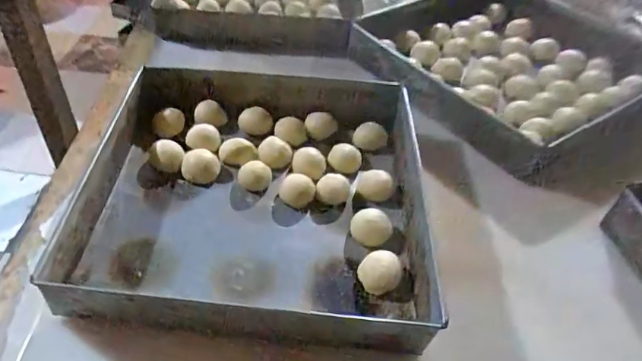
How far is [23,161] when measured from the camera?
1.942 metres

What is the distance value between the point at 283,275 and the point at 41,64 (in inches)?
56.31

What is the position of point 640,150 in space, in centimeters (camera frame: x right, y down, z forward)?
(43.7, -3.8, 72.1)

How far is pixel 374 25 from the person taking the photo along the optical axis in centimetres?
116.5

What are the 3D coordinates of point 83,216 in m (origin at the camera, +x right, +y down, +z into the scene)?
(-0.301, 0.045, 0.560)

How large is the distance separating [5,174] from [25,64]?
0.654m

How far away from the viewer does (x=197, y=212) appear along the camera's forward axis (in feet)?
2.009

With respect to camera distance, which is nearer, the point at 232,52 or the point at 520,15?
the point at 232,52

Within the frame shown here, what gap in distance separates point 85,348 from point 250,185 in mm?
295

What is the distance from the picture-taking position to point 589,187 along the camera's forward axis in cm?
73.7

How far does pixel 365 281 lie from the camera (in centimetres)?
55.7

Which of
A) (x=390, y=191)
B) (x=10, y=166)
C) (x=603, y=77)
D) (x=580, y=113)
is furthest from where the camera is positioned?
(x=10, y=166)

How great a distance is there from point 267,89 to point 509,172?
40.7 cm

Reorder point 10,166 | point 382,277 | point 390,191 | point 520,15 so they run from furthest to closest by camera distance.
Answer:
point 10,166 → point 520,15 → point 390,191 → point 382,277

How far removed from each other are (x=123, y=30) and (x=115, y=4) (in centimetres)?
12.9

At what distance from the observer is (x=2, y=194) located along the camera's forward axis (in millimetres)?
1877

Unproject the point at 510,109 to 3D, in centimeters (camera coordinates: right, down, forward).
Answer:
(30.7, -11.4, 83.6)

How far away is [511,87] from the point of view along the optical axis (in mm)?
917

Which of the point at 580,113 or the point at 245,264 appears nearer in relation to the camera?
the point at 245,264

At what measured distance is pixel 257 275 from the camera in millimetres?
554

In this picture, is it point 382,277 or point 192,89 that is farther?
point 192,89

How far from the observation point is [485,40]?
103.4 centimetres

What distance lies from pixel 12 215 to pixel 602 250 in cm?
200.4
